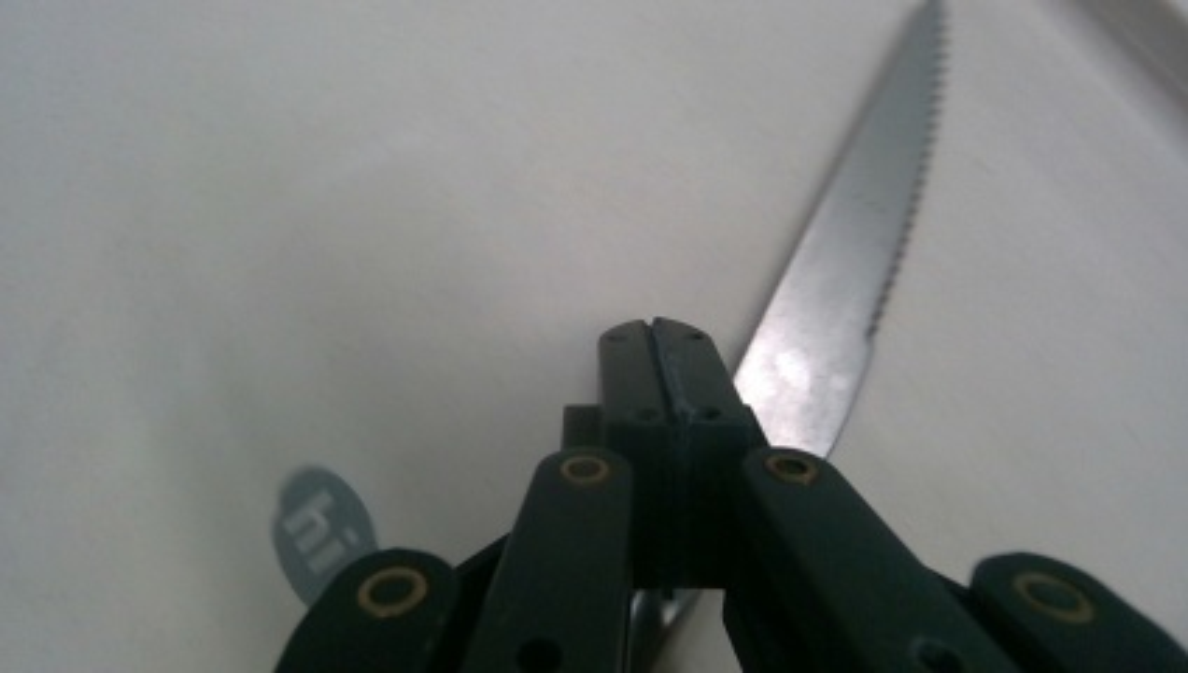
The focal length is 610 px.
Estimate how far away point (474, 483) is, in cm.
10.7
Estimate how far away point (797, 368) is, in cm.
10.7
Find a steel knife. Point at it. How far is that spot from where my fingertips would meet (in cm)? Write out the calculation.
Where the fingertips would meet: pixel (641, 371), depth ≈ 11.2 cm
Steel knife: pixel (825, 318), depth ≈ 10.8 cm
Forward = object depth - fingertip depth = 10.8 - 11.2 = -0.4 cm
Right of the fingertips ≈ 3.2 cm
Down from the fingertips ≈ -1.0 cm
Straight-line distance = √(forward² + right² + down²) = √((-0.4)² + 3.2² + (-1.0)²) = 3.4 cm
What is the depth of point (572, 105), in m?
0.121
